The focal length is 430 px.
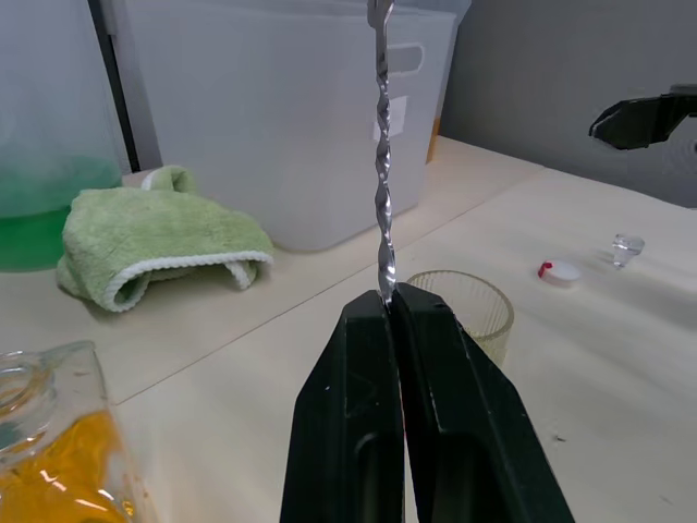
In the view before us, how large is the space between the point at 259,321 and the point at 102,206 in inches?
6.77

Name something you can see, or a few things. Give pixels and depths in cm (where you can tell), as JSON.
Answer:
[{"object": "white cap", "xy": [558, 271], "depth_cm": 43.8}, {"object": "clear stopper", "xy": [626, 248]}]

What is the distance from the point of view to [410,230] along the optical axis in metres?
0.525

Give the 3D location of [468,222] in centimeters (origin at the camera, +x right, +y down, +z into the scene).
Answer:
(15.4, -4.8, 54.7)

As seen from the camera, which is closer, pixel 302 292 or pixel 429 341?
pixel 429 341

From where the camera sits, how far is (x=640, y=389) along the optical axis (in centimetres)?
32.3

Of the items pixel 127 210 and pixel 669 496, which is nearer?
pixel 669 496

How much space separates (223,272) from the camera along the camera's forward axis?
0.433 meters

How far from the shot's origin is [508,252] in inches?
19.19

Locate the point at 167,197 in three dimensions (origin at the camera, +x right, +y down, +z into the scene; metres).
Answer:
(-0.163, -0.057, 0.391)

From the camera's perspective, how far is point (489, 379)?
64 mm

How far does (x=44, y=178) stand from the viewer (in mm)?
393

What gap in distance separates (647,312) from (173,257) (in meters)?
0.435

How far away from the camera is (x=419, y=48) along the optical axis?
17.40 inches

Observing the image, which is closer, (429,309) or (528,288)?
(429,309)

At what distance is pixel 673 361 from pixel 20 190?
1.910 ft

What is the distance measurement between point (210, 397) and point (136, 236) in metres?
0.146

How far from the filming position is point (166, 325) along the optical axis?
36.5cm
